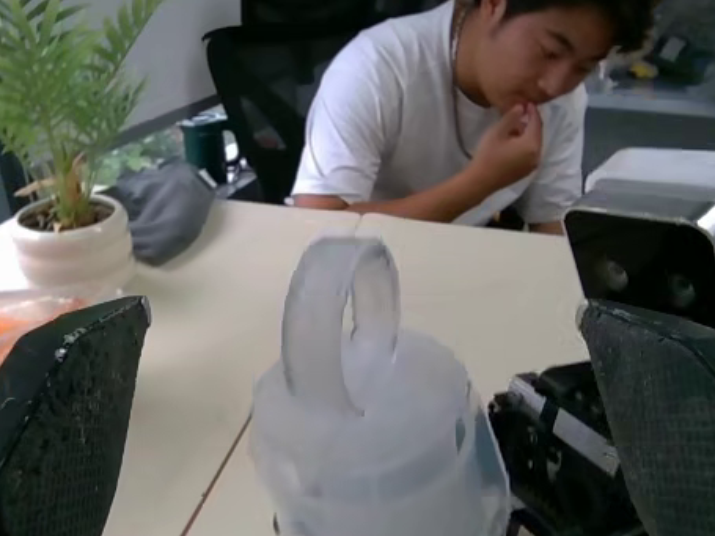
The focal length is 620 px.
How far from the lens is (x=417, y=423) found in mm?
116

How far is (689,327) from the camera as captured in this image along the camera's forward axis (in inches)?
3.43

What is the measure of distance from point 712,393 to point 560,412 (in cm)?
9.9

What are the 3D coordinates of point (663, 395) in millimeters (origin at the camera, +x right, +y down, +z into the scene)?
(39, 16, 82)

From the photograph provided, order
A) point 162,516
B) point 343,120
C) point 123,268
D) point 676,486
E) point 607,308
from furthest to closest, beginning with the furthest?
point 343,120
point 123,268
point 162,516
point 607,308
point 676,486

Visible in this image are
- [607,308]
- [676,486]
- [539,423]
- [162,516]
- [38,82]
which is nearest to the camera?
[676,486]

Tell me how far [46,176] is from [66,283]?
0.276ft

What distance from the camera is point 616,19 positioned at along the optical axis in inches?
31.55

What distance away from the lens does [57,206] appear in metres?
0.474

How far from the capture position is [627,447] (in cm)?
9.2

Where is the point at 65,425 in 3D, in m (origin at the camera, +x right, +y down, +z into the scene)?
(-0.034, 0.018, 0.069)

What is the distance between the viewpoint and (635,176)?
6.16 inches

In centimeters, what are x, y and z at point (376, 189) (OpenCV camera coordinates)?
(2.8, -12.0, 95.6)

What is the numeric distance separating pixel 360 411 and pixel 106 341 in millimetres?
46

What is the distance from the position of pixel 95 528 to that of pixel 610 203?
0.129 m

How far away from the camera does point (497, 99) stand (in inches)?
35.48

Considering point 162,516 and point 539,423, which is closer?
point 539,423

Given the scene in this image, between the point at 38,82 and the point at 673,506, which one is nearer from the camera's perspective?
the point at 673,506

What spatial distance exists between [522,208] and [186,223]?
0.683 metres

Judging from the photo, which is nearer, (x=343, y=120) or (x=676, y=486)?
(x=676, y=486)

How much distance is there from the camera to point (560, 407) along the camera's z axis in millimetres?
168

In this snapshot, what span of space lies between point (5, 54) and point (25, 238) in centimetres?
13.4

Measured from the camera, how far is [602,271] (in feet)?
0.528
